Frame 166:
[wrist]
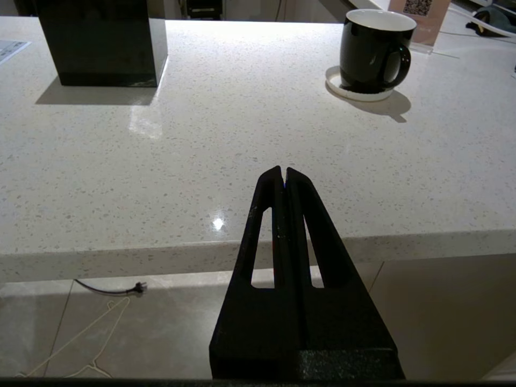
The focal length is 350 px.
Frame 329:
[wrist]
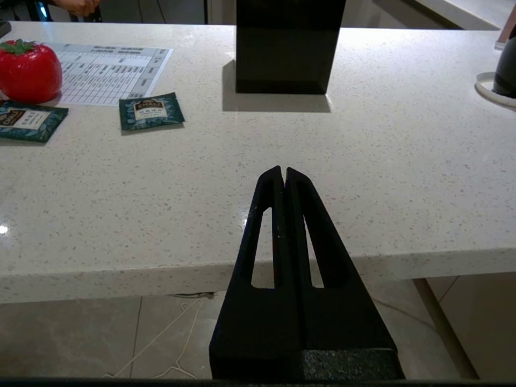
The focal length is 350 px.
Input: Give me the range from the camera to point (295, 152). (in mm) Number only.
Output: 390
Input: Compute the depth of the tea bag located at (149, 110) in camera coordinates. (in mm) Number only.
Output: 423
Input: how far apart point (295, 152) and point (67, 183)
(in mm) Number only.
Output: 235
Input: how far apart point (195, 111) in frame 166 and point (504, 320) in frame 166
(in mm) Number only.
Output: 593
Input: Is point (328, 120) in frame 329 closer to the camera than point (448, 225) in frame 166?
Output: No
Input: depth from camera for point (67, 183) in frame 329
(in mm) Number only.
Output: 331
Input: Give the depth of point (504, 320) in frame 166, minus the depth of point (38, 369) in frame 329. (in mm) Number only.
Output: -403
